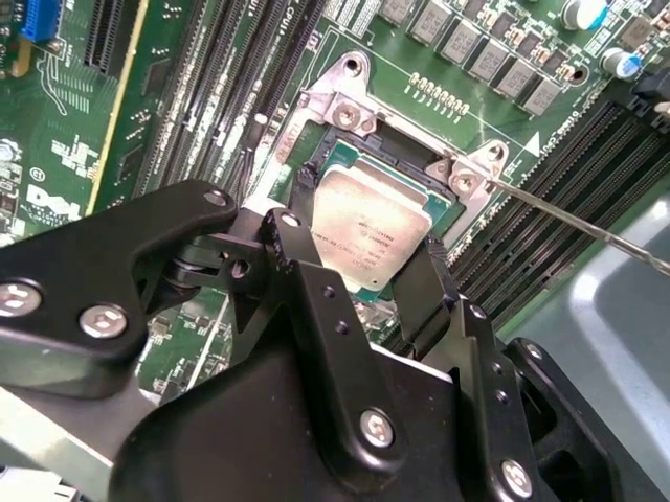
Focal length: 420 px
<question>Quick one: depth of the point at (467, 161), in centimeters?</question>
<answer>Approximately 13.8 centimeters</answer>
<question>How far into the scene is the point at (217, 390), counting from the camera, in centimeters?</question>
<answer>Approximately 6.3 centimeters</answer>
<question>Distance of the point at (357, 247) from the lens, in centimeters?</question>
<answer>Approximately 15.0 centimeters</answer>
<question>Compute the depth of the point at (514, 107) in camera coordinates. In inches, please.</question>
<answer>Approximately 5.2 inches</answer>
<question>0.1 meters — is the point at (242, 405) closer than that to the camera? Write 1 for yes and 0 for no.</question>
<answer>1</answer>
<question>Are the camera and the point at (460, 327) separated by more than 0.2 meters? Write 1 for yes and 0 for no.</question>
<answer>0</answer>
